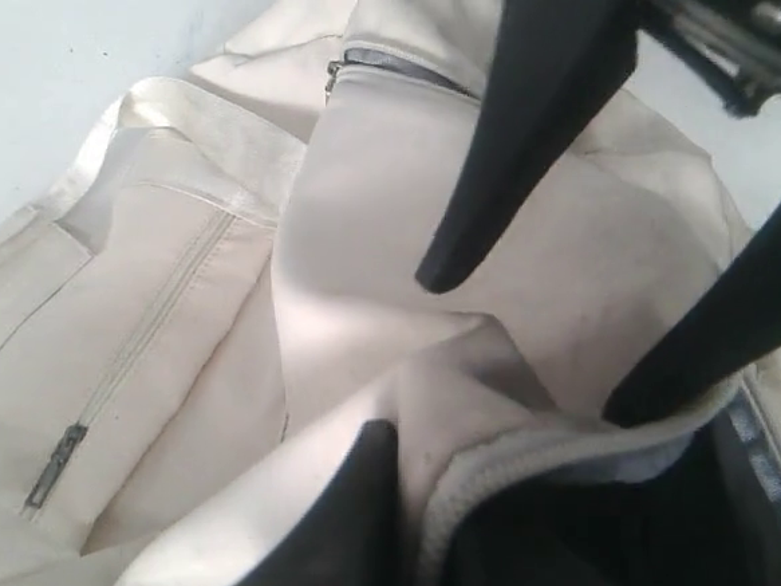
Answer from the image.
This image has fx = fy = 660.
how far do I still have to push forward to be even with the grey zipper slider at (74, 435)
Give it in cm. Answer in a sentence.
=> The remaining forward travel before the fingers are even with the grey zipper slider at (74, 435) is 17.9cm.
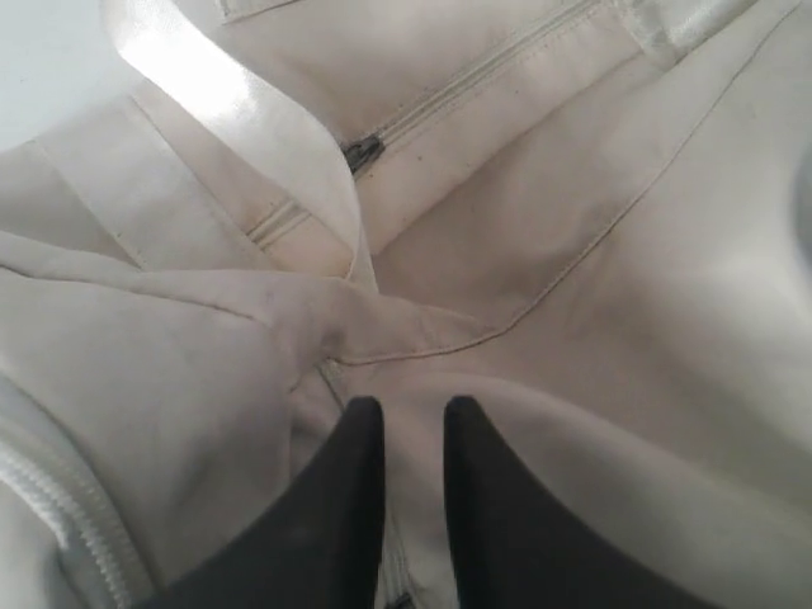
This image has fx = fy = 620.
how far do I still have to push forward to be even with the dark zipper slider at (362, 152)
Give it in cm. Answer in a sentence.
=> The remaining forward travel before the fingers are even with the dark zipper slider at (362, 152) is 15.7cm.
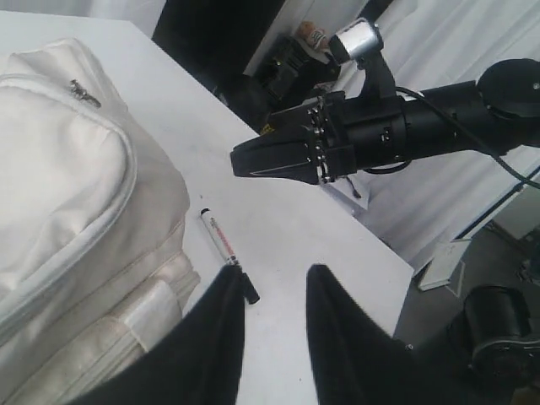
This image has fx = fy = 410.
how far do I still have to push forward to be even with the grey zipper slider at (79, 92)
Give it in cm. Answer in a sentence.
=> The remaining forward travel before the fingers are even with the grey zipper slider at (79, 92) is 19.5cm.
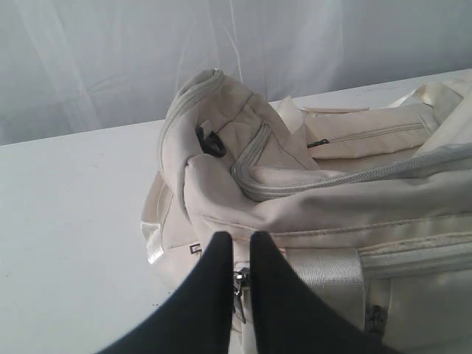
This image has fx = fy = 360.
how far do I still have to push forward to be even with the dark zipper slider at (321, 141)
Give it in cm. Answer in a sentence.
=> The remaining forward travel before the fingers are even with the dark zipper slider at (321, 141) is 39.0cm.
